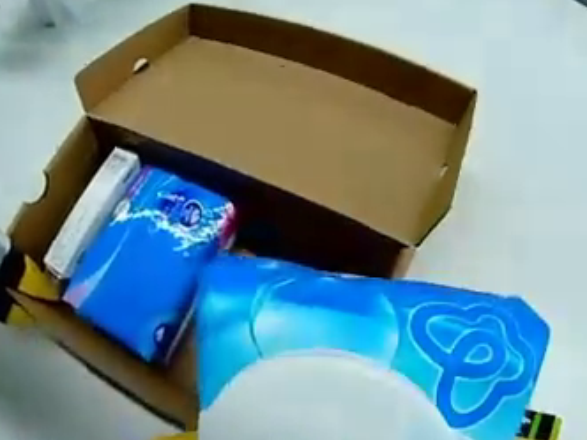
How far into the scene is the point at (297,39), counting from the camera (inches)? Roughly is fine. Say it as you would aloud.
thirteen inches
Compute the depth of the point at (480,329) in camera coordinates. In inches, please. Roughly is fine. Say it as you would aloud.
three inches
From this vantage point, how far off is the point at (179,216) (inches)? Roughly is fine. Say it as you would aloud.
eleven inches
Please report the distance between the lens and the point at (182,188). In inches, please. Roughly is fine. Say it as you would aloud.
eleven inches
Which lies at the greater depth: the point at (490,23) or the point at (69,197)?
the point at (490,23)
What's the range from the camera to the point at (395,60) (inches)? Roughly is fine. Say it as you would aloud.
twelve inches
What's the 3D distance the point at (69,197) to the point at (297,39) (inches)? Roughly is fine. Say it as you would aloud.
ten inches
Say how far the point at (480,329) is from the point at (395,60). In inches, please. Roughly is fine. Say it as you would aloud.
eleven inches
